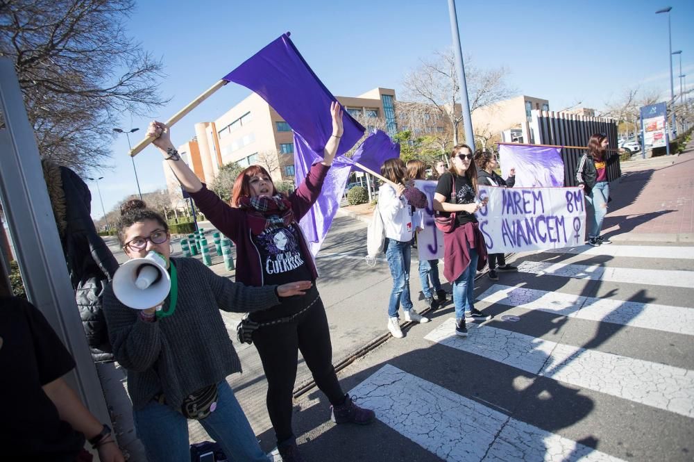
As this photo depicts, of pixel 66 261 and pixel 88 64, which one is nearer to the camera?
pixel 66 261

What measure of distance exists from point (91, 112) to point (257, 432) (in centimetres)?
996

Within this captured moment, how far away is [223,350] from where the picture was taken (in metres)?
1.79

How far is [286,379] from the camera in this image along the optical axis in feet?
7.27

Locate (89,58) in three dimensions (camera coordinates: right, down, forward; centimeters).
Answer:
(-601, -403, 816)

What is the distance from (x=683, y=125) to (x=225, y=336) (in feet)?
255

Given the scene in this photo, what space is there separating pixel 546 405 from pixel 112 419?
297 cm

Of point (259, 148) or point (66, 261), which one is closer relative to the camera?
point (66, 261)

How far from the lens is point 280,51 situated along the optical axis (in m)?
3.11

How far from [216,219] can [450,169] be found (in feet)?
8.63

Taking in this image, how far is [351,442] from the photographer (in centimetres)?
249

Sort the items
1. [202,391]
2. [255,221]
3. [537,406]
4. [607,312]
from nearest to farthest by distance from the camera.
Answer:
[202,391]
[255,221]
[537,406]
[607,312]

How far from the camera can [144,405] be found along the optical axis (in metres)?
1.61

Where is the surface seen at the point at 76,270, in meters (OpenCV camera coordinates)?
(-1.50, 0.22, 1.95)

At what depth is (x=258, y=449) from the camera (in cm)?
185

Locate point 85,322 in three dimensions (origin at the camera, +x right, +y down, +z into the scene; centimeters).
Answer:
(-134, 47, 180)

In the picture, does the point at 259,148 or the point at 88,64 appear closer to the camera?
the point at 88,64

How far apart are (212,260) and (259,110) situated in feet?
135

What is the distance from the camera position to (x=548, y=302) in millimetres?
4309

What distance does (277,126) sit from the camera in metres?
47.2

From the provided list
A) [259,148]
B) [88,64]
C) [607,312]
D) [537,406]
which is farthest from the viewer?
[259,148]

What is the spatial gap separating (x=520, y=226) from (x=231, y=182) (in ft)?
117

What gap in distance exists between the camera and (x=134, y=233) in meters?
1.67
